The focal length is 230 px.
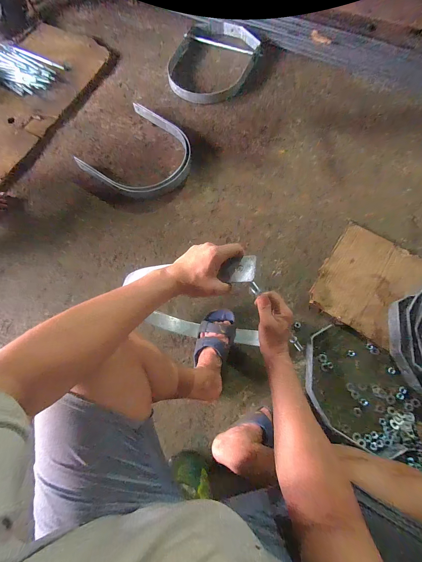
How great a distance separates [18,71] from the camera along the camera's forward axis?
1.153 meters

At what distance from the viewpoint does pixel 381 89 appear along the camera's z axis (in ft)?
3.636

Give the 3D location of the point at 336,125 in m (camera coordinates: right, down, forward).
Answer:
(0.572, -0.711, 1.057)

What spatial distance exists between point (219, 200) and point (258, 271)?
348 mm

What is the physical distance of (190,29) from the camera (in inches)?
48.49

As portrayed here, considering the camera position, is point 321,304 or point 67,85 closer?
point 321,304

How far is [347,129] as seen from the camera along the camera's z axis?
3.435 feet

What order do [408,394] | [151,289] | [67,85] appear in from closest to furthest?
[151,289] → [408,394] → [67,85]

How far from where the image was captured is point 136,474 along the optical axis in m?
0.354

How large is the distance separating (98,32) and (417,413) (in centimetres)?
221.8

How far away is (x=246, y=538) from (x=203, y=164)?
109.7 centimetres

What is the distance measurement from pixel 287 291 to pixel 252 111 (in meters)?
0.888

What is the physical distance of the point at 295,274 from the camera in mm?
846

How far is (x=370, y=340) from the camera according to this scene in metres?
0.774

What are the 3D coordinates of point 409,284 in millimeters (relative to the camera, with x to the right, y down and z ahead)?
(680, 11, 797)

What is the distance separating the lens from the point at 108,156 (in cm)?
102.2

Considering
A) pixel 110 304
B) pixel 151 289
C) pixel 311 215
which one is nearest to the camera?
pixel 110 304

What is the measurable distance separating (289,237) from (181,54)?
1124 mm

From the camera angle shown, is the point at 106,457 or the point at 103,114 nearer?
the point at 106,457

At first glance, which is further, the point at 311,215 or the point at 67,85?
the point at 67,85

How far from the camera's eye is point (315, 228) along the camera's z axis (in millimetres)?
912

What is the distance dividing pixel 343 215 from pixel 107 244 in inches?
36.66

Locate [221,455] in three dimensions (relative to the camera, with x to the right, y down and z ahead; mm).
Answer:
(28, 465, 617)
